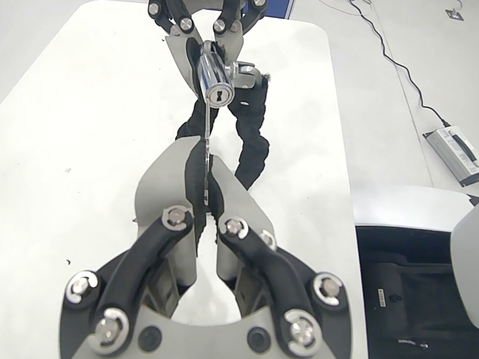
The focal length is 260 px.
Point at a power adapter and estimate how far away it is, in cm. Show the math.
Position in the image: (458, 158)
Endpoints: (445, 164), (471, 144)
Apparent span = √((471 − 445)² + (164 − 144)²) = 33 px
Actual span ≈ 14.0 cm
Distance from the camera = focal length × actual span / apparent span = 260 × 14.0 / 33 = 110.3 cm
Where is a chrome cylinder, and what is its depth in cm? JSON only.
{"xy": [213, 80], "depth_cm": 15.2}
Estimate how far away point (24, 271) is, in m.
0.30
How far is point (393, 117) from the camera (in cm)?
124.8
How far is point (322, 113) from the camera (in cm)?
44.4
